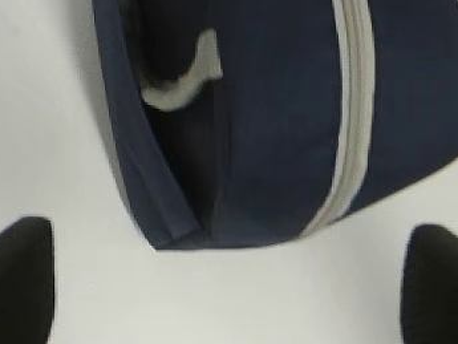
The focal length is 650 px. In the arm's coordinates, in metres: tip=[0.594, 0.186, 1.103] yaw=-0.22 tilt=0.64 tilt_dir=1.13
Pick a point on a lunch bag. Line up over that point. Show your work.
Lunch bag: pixel (291, 37)
Spot straight below the gripper: (150, 292)
Error right in the image ≈ 0.042 m
Error up in the image ≈ 0.099 m
Image right, in the arm's axes = (cos(yaw), sin(yaw)) = (cos(-0.22), sin(-0.22)) = (0.976, -0.218)
Image up, in the arm's axes = (-sin(yaw), cos(yaw)) = (0.218, 0.976)
Move = error right * image right + error up * image up = 0.042 * (0.976, -0.218) + 0.099 * (0.218, 0.976) = (0.063, 0.087) m
New position = tip + move = (0.594, 0.186) + (0.063, 0.087) = (0.657, 0.273) m
Distance to move = sqrt(0.063^2 + 0.087^2) = 0.107 m
Lined up before the move (within 0.02 m)? 0.107 >= 0.02, so no
